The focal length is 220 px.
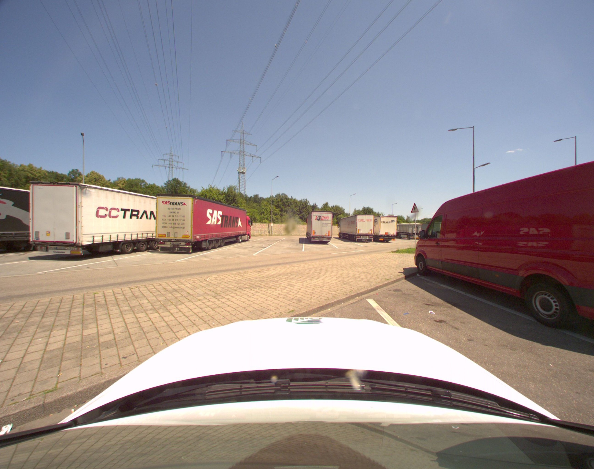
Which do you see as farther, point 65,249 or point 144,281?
point 65,249

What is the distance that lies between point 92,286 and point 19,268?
698cm

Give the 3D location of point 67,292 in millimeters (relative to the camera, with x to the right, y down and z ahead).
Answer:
(-5980, 1498, 5698)

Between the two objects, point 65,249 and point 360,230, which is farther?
point 360,230

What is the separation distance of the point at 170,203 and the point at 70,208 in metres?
4.78

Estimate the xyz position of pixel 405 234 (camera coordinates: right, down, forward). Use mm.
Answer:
(22448, 293, 48058)

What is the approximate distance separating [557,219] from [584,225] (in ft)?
1.22

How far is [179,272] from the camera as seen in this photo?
8467 millimetres

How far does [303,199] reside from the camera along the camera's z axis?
6215cm

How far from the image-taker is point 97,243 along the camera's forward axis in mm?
12515

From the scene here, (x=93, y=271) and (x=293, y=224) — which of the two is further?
(x=293, y=224)

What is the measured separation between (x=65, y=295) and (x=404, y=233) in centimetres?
5125

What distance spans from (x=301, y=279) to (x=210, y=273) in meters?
3.63

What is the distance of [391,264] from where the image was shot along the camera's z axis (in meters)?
9.87

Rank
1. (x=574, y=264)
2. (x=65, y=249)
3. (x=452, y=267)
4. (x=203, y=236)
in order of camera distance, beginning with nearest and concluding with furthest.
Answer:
(x=574, y=264) < (x=452, y=267) < (x=65, y=249) < (x=203, y=236)

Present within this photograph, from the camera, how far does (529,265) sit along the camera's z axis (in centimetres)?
388

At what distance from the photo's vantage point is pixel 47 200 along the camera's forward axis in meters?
11.4

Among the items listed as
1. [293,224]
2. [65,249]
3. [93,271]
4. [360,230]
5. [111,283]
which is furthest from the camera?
[293,224]

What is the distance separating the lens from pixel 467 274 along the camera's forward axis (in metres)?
5.48

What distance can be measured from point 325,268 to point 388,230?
27.1 meters

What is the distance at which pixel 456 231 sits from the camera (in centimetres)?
601

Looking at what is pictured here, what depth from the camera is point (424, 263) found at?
25.6ft

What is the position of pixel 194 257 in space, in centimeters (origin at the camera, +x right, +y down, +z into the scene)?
(-671, 150, 1403)
